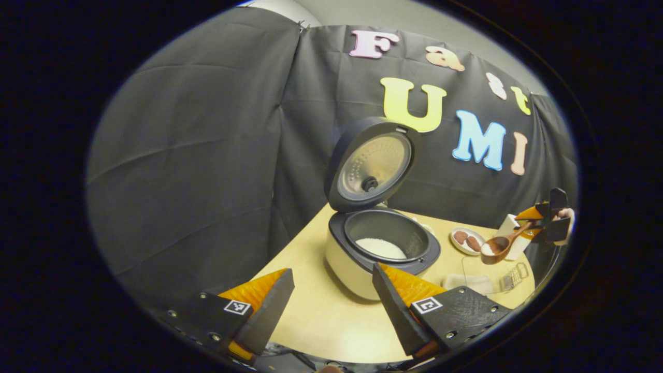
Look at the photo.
In this image, the depth of pixel (x=239, y=255) is roughly 28.8 in.
Measured from the camera, pixel (x=292, y=255) is 17.8 in away.
The depth at pixel (x=330, y=314) is 10.7 in.
